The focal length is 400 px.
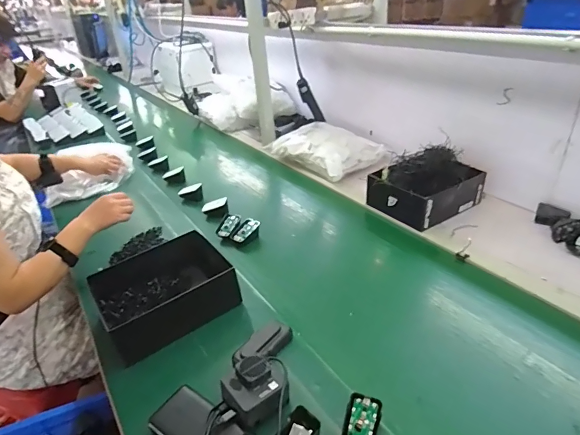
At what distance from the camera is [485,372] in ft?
2.002

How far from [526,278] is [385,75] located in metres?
0.781

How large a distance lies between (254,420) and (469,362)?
35.0cm

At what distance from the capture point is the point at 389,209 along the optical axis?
99.4 cm

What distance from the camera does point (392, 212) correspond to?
99.1 centimetres

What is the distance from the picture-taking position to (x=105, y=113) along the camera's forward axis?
2.187 m

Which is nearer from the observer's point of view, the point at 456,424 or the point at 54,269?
the point at 456,424

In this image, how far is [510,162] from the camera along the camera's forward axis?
3.231ft

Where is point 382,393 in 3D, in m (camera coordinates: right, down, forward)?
(0.147, 0.281, 0.630)

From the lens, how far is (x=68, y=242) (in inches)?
33.63

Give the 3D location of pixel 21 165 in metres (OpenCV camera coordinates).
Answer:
(-0.777, -0.150, 1.146)

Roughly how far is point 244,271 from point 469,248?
0.497m

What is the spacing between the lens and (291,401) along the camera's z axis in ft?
1.891

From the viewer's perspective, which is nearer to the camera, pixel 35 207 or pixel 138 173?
pixel 35 207

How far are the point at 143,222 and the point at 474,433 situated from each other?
0.919 meters

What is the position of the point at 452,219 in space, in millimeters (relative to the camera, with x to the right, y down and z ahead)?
(403, 4, 984)

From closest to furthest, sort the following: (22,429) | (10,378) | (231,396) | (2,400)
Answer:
(231,396) → (22,429) → (10,378) → (2,400)

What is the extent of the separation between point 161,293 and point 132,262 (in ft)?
0.288

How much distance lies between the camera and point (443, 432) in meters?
0.582

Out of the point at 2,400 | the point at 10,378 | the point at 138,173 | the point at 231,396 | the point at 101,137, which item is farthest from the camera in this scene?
the point at 101,137

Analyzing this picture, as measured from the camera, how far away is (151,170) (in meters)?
1.413

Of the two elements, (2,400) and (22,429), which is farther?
(2,400)

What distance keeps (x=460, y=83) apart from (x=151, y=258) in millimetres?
897
